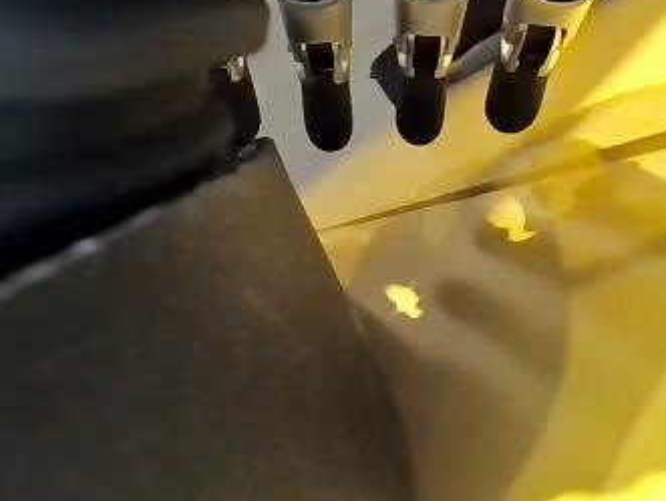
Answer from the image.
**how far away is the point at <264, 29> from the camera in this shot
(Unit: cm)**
7.0cm.

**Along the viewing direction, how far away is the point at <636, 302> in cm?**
13.6cm.

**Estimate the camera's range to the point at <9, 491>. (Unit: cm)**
5.7cm.

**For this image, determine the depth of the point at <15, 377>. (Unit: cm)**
5.7cm.

